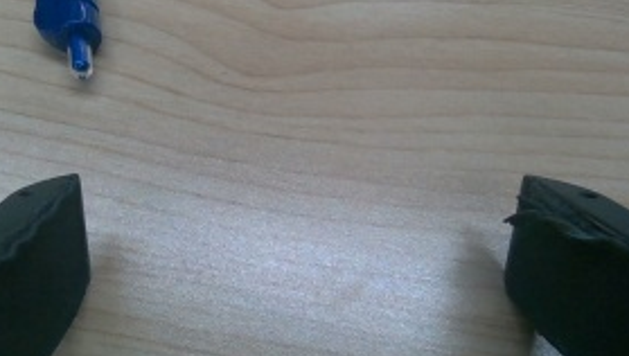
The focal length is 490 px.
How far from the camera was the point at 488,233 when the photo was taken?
112mm

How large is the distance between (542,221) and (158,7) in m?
0.107

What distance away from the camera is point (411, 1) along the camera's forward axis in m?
0.141

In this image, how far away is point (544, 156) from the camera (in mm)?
123

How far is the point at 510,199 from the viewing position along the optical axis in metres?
0.117

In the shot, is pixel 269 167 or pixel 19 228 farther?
pixel 269 167

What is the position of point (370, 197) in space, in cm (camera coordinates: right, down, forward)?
(1.2, 0.4, 11.3)

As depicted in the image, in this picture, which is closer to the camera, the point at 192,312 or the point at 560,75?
the point at 192,312

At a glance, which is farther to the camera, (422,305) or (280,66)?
(280,66)

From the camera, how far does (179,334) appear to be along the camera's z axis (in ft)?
0.311

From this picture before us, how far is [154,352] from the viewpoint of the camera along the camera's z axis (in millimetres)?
93

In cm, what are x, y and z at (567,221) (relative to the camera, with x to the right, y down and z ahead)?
(3.8, 0.7, 7.9)

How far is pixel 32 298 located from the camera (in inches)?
2.57

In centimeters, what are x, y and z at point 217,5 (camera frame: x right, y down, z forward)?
(-2.7, -4.8, 13.3)

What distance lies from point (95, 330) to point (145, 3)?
3.47 inches

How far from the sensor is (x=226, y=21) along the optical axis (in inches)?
5.16

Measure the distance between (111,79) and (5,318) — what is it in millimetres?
75

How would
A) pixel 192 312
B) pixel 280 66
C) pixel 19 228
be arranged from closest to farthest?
pixel 19 228, pixel 192 312, pixel 280 66

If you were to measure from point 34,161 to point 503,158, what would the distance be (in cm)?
11.0

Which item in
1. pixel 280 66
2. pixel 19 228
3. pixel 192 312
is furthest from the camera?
pixel 280 66

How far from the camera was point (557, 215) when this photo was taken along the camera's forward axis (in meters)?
0.081

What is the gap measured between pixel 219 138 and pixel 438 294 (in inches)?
2.32

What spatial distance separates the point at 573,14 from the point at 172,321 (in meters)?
0.133
